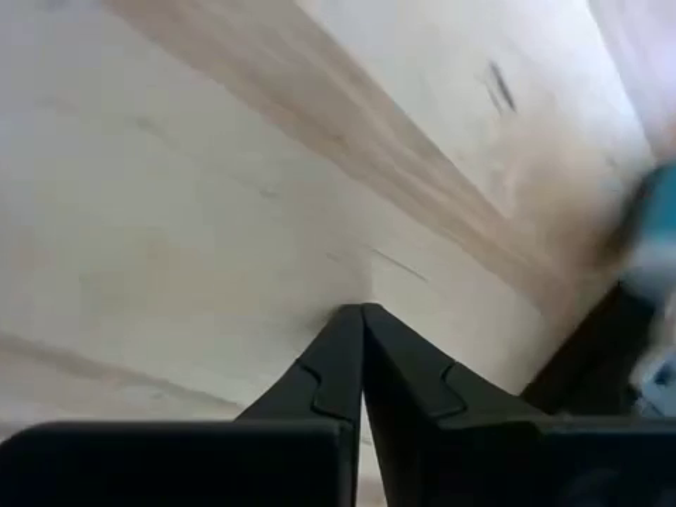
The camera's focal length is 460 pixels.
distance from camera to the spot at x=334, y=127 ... 96 millimeters.
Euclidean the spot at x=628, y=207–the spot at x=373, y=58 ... 104 millimeters.
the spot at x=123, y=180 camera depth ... 83 millimeters.
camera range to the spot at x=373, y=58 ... 92 millimeters.
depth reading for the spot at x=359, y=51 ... 91 millimeters.
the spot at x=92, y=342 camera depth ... 95 millimeters.
